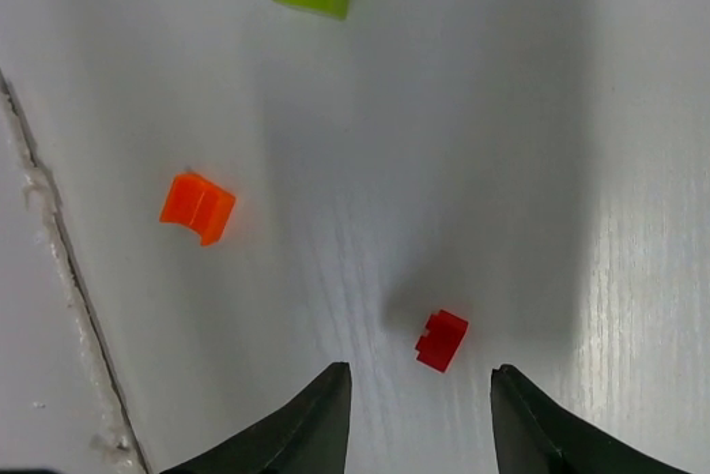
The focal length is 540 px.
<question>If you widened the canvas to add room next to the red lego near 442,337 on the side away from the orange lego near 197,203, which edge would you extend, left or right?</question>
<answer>Right</answer>
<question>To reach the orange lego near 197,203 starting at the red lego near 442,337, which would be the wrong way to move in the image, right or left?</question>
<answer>Right</answer>
